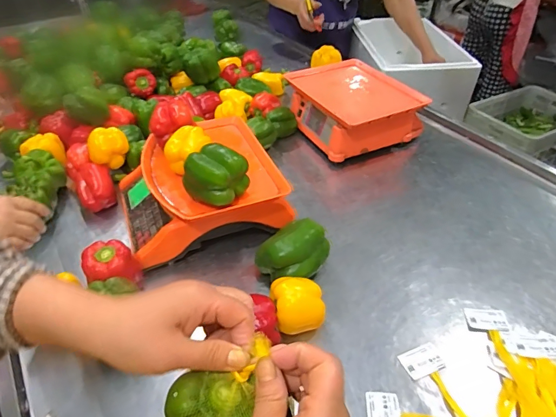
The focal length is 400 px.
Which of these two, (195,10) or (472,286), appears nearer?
(472,286)

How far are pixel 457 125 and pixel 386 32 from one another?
952 mm

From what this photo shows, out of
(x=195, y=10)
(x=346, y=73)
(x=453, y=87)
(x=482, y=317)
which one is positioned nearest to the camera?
(x=482, y=317)

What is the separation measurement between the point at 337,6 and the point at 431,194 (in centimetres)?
99.3

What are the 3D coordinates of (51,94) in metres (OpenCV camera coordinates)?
(-0.549, -0.277, 0.978)

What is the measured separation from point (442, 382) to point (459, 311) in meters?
0.133

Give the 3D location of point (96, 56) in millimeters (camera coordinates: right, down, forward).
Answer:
(-514, -431, 1143)

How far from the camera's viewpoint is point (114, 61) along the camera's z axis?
3.666ft

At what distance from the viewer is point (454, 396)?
0.540 metres

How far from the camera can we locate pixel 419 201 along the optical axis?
2.801ft

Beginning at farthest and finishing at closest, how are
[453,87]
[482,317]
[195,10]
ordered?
[195,10], [453,87], [482,317]

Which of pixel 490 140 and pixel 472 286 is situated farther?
pixel 490 140

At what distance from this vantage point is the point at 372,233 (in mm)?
780

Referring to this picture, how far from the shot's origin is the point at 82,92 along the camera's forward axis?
91.5cm

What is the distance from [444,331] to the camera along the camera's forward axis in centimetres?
61.6

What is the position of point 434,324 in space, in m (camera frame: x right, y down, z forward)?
(0.243, 0.180, 0.626)

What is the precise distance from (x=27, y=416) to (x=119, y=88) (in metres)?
0.845

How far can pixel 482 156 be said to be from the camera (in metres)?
0.977

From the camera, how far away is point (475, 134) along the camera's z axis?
3.370 feet

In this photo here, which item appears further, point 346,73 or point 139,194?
point 346,73

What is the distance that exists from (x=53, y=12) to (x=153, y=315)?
2197 millimetres

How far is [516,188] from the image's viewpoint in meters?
0.892

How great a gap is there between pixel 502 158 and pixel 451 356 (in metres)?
0.592
